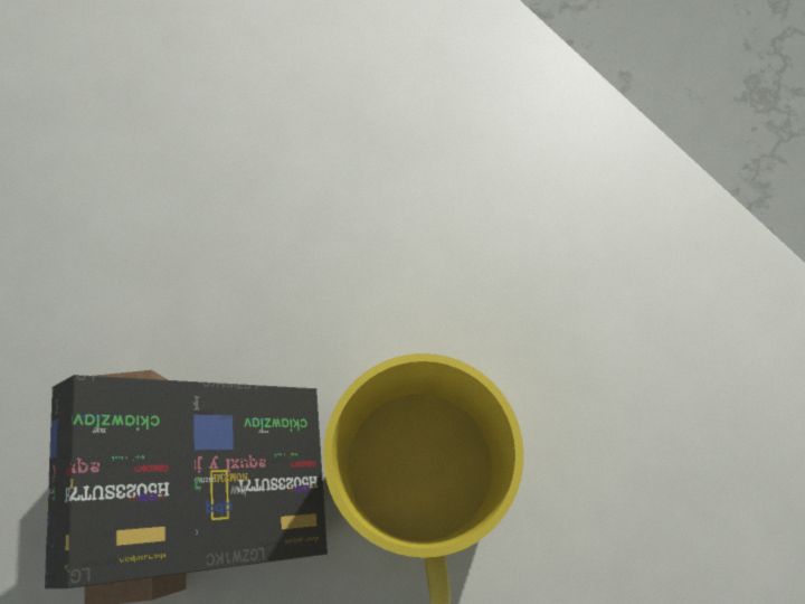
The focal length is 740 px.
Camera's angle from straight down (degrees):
16
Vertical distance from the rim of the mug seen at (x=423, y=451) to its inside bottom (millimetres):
97
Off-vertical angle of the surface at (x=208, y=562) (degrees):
47
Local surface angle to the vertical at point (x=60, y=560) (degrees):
43
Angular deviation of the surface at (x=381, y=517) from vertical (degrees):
90
